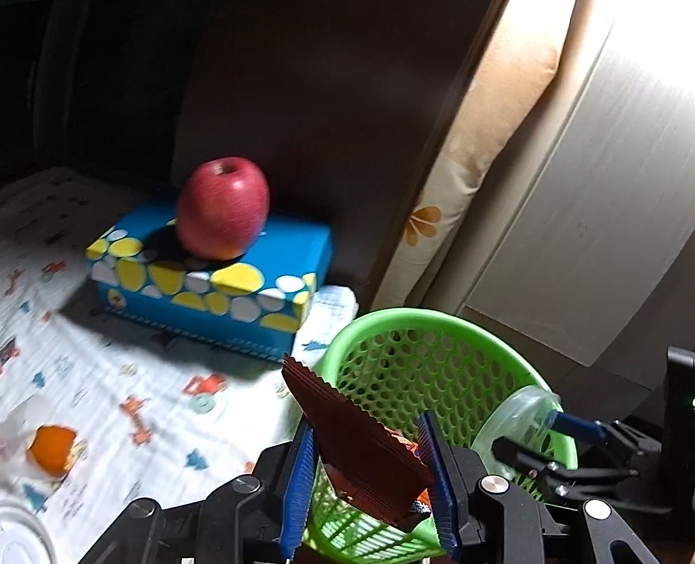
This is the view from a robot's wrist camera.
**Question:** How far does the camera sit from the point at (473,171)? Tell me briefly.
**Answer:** Measured from the camera, the point at (473,171) is 0.632 meters away.

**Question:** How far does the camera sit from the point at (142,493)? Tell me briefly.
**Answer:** Measured from the camera, the point at (142,493) is 0.191 meters away.

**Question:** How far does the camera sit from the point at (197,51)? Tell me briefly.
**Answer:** Measured from the camera, the point at (197,51) is 0.330 meters away.

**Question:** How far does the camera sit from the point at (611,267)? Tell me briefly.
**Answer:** Measured from the camera, the point at (611,267) is 0.552 meters away.

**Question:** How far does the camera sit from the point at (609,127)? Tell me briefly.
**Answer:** Measured from the camera, the point at (609,127) is 0.439 meters away.

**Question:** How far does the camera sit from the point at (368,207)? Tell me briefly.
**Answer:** Measured from the camera, the point at (368,207) is 0.393 meters away.

